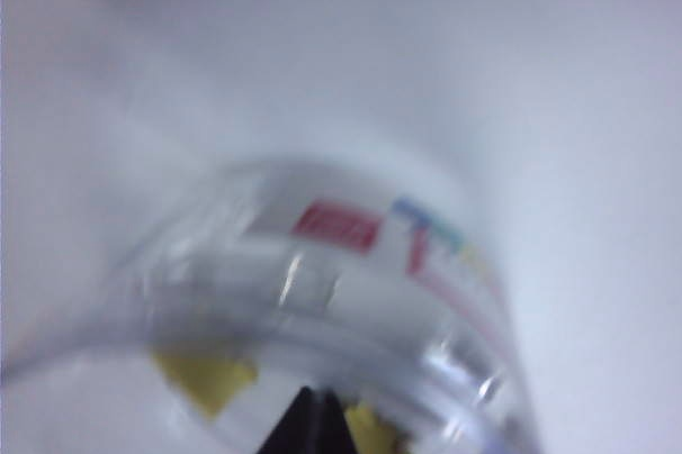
- to reach the yellow clips at x=207, y=379 do the jaws go right? Return a boolean.
- false
- What is the projected distance from the fingertips to the yellow clips at x=207, y=379 along the approach direction? (in centimeters)
- 2.8 cm
